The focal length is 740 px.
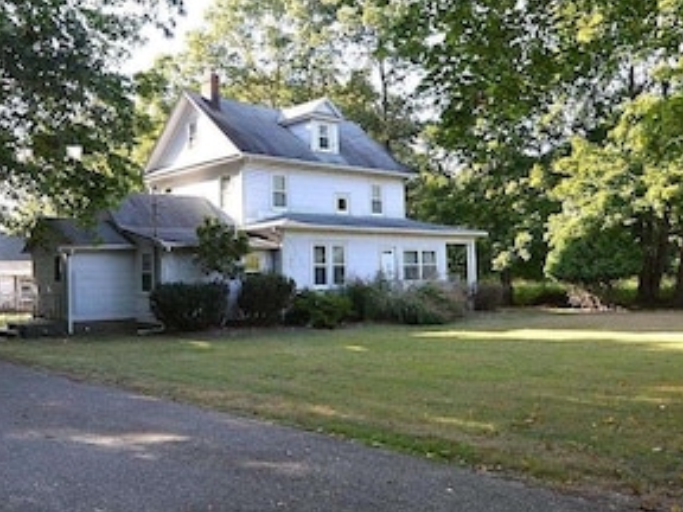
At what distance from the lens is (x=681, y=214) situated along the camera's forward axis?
31.4m

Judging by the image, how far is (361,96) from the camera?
138ft

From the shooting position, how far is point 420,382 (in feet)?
37.2

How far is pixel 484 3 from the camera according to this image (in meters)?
7.65

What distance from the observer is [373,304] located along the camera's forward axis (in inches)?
962

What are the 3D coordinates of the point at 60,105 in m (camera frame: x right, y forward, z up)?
(-4.42, 11.07, 2.37)

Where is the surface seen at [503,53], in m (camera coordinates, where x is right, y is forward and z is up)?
(1.61, 7.67, 2.07)

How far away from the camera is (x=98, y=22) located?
35.4ft

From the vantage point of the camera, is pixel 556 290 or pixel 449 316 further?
pixel 556 290

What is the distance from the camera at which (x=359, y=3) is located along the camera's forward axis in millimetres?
8219

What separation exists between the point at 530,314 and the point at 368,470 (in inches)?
969

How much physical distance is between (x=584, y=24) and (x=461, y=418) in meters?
4.68

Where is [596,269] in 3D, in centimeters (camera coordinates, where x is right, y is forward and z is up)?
(1029, 3190, -47)

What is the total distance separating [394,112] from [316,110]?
15049 millimetres

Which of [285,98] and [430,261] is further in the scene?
[285,98]

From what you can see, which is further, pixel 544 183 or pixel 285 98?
pixel 285 98

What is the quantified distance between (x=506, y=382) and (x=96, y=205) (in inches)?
273

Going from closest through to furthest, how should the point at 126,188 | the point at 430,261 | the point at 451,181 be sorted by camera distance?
the point at 126,188
the point at 430,261
the point at 451,181

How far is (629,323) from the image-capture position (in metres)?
24.5

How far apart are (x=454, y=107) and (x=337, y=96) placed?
115 ft

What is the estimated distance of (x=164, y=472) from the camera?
629 centimetres

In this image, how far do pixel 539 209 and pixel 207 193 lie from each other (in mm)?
15832

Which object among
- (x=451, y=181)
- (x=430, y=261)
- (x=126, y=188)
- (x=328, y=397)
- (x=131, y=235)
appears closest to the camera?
(x=328, y=397)
